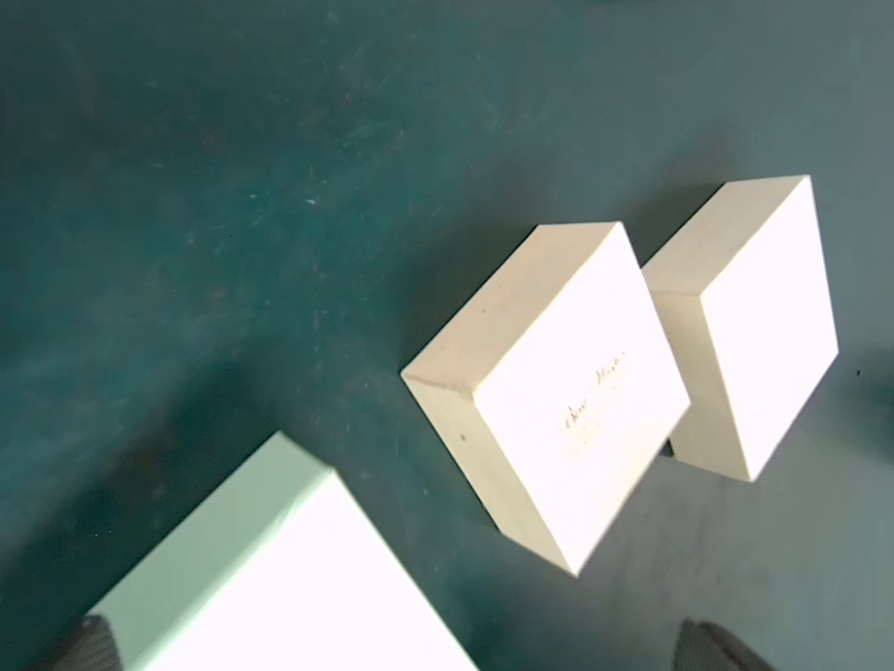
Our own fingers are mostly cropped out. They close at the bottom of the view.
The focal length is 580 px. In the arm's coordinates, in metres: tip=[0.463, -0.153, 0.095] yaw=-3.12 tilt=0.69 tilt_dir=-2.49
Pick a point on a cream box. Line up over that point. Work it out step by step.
Cream box: at (573, 394)
Going straight down, the gripper lands at: (292, 551)
Offset right in the image ≈ 0.095 m
Offset up in the image ≈ 0.023 m
Image right, in the arm's axes = (cos(yaw), sin(yaw)) = (cos(-3.12), sin(-3.12)) = (-1.000, -0.022)
Image up, in the arm's axes = (-sin(yaw), cos(yaw)) = (0.022, -1.000)
Move = offset right · image right + offset up · image up = 0.095 · (-1.000, -0.022) + 0.023 · (0.022, -1.000) = (-0.094, -0.025) m
New position = tip + move = (0.463, -0.153) + (-0.094, -0.025) = (0.369, -0.178) m
Length of the move = √((-0.094)² + (-0.025)²) = 0.097 m
Lined up already (within 0.02 m)? 0.097 ≥ 0.02, so no
